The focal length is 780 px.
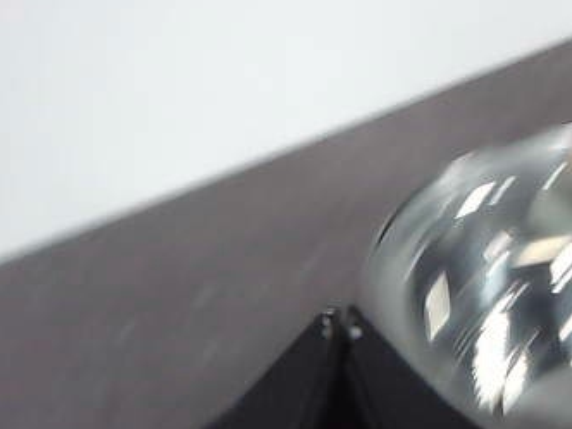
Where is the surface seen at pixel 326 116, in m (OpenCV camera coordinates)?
(0.045, -0.109, 0.863)

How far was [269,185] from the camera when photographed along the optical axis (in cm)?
81.5

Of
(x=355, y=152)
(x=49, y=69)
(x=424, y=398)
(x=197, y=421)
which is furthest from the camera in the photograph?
(x=355, y=152)

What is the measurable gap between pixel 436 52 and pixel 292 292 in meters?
0.373

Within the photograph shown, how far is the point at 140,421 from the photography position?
1.859ft

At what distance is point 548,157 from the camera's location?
437mm

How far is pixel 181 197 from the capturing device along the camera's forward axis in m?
0.846

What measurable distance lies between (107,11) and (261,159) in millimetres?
229

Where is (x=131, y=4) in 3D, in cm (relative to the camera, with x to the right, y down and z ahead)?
(-14.4, -19.8, 73.8)

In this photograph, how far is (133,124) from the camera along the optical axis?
0.795m

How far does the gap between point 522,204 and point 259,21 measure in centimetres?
43.5

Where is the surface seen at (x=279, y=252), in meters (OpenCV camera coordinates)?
(-0.005, 0.034, 0.702)

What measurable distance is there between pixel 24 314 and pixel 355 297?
1.010ft

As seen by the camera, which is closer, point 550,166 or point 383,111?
point 550,166

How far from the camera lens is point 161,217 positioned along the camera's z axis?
0.817 metres

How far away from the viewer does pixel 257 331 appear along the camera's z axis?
61.6 cm

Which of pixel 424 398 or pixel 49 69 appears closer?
pixel 424 398

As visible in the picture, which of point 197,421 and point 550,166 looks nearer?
point 550,166

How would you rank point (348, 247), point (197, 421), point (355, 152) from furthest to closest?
point (355, 152)
point (348, 247)
point (197, 421)

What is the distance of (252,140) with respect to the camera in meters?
0.848

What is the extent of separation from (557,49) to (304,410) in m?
0.894

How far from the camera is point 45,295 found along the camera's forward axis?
29.40 inches

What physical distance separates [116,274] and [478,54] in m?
0.474
